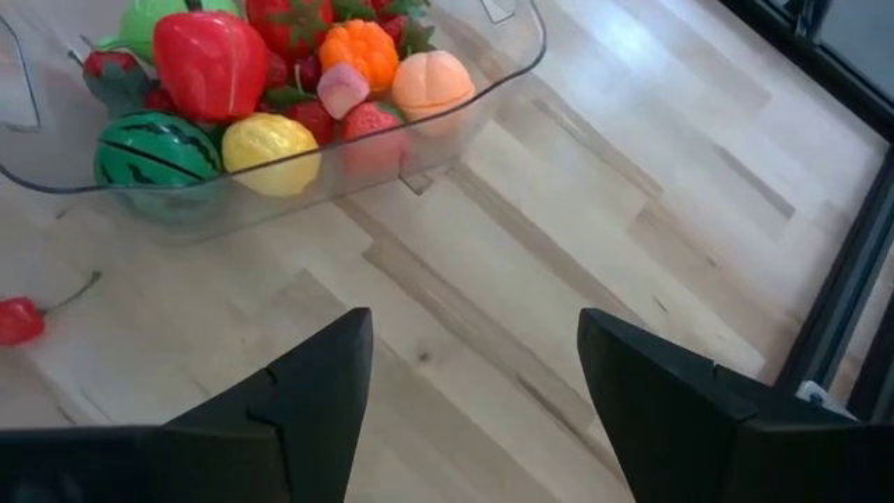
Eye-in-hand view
After a horizontal flip of the picture, which one should I tell a viewer is the leftmost, the tupperware at (53, 120) or the yellow fruit at (266, 139)? the yellow fruit
If this photo were mirrored horizontally, would the tupperware at (53, 120) appear to the left or right of the yellow fruit at (266, 139)? right
